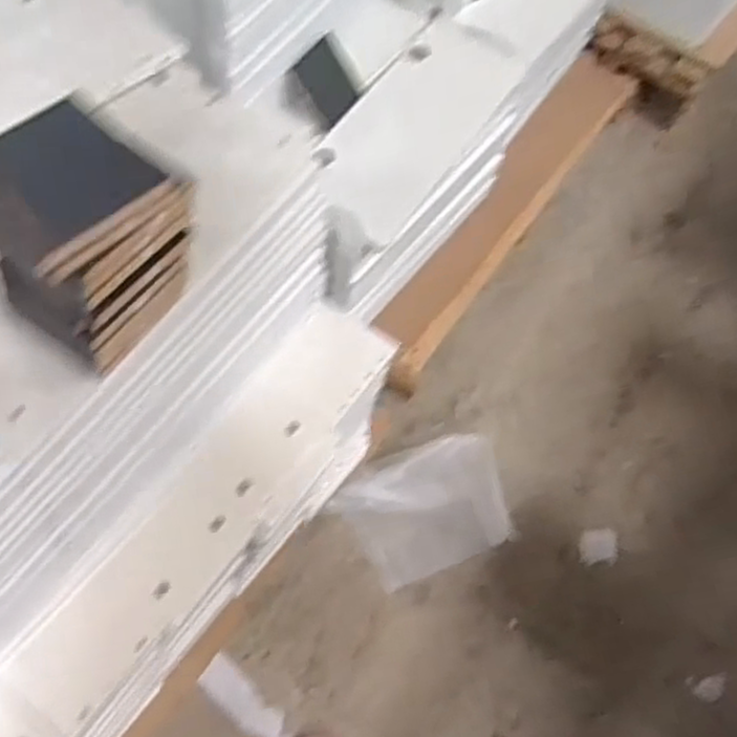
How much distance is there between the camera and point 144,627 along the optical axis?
33.94 inches

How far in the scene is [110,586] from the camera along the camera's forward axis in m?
0.85

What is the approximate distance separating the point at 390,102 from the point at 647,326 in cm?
73.5

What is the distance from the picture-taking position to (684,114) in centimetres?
205.1

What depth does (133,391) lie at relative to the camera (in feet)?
2.39

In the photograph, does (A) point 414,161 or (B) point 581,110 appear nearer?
(A) point 414,161

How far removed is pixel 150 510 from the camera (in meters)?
0.89

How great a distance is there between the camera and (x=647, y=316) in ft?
5.77

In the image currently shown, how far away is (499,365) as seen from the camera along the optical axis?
1.67 metres

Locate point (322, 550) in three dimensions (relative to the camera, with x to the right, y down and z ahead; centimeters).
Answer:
(-7.9, 30.9, 130.4)

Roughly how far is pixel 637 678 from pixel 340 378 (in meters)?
0.77

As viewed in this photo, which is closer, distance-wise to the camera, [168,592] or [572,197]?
[168,592]

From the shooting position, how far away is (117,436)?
2.437ft

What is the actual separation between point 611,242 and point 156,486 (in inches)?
50.48

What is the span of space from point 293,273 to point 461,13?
84.3 cm

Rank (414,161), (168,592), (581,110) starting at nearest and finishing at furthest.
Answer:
(168,592) < (414,161) < (581,110)

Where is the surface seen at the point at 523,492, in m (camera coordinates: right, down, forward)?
(0.299, 0.249, 1.588)

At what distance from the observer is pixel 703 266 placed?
1836 millimetres

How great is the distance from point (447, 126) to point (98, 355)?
3.132 ft

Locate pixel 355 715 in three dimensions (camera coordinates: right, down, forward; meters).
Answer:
(-0.021, 0.571, 1.250)

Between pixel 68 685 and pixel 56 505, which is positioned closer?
pixel 56 505

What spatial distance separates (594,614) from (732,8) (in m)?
1.44

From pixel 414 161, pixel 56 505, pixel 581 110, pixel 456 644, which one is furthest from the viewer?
pixel 581 110
